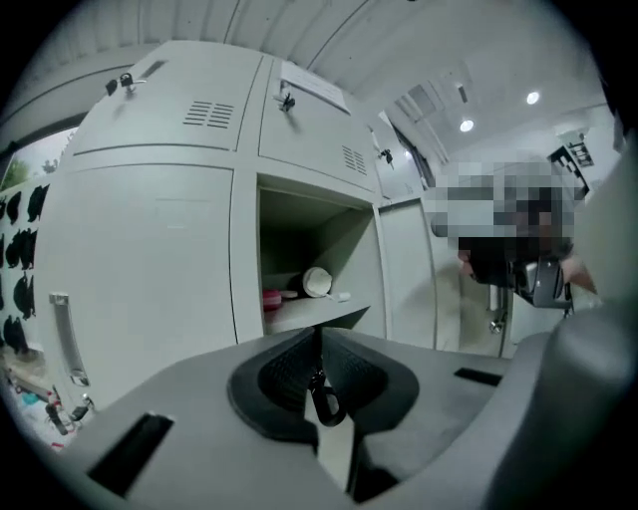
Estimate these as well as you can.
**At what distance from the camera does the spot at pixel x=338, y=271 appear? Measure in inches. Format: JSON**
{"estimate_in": 17.4}

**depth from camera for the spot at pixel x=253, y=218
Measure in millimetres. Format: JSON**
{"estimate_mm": 168}

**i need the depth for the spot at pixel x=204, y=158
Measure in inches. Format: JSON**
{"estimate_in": 5.5}

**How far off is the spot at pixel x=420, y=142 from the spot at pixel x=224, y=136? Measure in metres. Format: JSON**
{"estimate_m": 5.973}

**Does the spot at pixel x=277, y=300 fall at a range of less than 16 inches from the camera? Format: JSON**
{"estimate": true}

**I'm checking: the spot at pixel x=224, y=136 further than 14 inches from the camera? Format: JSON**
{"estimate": false}

